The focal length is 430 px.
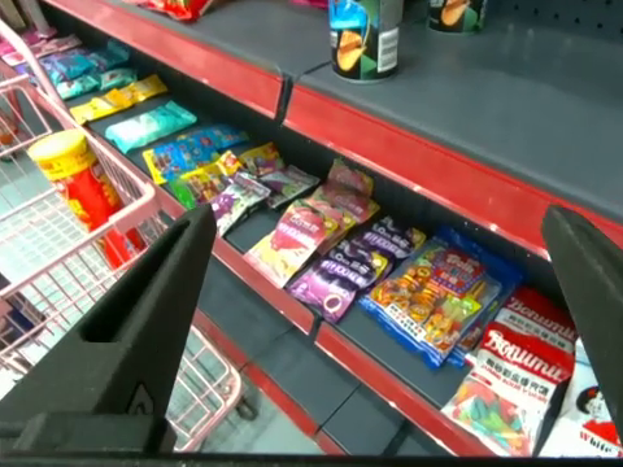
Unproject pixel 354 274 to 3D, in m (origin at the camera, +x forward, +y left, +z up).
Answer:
(0.742, -0.078, -0.072)

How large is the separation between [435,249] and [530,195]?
0.463 meters

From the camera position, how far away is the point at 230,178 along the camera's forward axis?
0.985 m

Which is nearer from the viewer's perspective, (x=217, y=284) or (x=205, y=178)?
(x=205, y=178)

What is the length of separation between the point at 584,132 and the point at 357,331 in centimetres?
44.8

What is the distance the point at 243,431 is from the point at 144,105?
925 millimetres

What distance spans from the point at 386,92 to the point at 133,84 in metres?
1.148

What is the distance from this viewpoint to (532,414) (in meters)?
0.540

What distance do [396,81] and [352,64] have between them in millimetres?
46

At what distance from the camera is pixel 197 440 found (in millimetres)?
988

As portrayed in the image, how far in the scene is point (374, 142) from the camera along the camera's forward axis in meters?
0.353

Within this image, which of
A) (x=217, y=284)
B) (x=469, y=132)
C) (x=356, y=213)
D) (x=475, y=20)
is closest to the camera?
(x=469, y=132)

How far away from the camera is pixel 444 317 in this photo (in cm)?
64.6

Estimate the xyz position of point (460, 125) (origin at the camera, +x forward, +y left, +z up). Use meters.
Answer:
(0.333, -0.119, 0.086)

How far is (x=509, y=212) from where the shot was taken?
0.959ft

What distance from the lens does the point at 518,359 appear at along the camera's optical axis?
578 millimetres

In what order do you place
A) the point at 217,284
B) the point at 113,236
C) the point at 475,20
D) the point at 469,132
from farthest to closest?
the point at 217,284, the point at 113,236, the point at 475,20, the point at 469,132

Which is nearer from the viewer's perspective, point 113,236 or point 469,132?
point 469,132

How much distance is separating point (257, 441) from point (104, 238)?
0.688m

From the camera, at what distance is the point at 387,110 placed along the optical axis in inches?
13.73

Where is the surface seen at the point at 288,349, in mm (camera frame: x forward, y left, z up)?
(1110, 55, -300)

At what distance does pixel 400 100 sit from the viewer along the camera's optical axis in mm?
364

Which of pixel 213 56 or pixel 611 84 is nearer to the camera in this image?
pixel 611 84
